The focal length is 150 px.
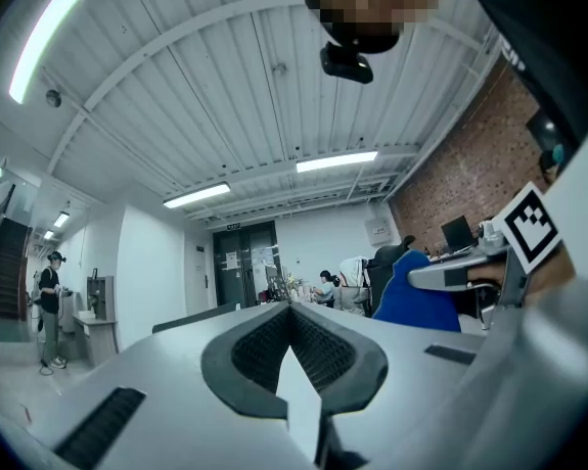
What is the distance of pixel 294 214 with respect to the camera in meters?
3.874

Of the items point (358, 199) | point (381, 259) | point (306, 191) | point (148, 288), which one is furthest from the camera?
point (358, 199)

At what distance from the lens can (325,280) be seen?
2629mm

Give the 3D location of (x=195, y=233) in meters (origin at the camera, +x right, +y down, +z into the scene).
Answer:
(-2.269, -0.017, 3.189)

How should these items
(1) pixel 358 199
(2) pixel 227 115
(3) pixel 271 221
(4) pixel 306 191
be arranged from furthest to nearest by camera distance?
(3) pixel 271 221 > (1) pixel 358 199 > (4) pixel 306 191 > (2) pixel 227 115

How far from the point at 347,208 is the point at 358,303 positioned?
263.7 cm

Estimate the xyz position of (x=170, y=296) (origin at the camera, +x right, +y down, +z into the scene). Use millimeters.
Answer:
(-2112, 1103, 2123)

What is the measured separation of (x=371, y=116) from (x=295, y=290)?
8.029ft

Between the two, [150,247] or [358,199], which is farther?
[358,199]

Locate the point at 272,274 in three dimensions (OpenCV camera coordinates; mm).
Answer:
(-249, 465, 1778)

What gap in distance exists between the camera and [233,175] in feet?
7.277

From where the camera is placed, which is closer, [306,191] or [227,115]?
[227,115]

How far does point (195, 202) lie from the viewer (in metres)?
2.694

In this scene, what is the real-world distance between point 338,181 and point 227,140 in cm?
206.9

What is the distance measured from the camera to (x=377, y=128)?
1767 millimetres

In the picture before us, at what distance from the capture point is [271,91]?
115.3 cm

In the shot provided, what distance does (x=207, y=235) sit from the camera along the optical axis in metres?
3.637

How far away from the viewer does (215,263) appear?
3.797 meters

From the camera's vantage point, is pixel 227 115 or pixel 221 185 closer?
pixel 227 115

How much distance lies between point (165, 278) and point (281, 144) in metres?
2.849

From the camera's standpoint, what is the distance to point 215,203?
116.03 inches

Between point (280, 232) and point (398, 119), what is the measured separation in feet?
10.609

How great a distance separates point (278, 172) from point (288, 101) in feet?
3.295
